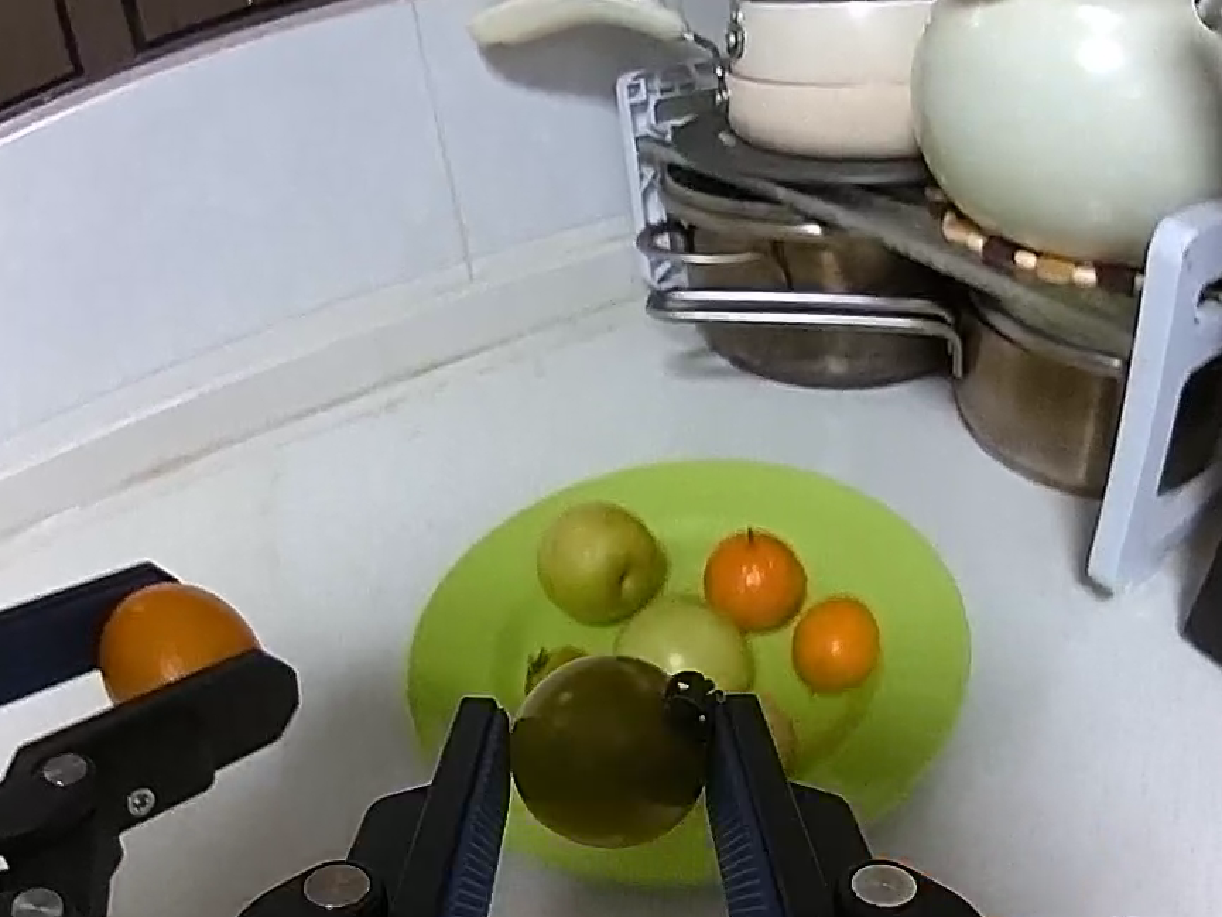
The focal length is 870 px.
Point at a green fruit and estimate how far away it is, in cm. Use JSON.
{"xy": [605, 753], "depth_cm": 10.6}
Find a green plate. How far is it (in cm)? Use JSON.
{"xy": [488, 620], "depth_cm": 35.9}
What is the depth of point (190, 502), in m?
0.49
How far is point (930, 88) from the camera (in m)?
0.31
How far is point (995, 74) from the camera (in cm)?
27.0
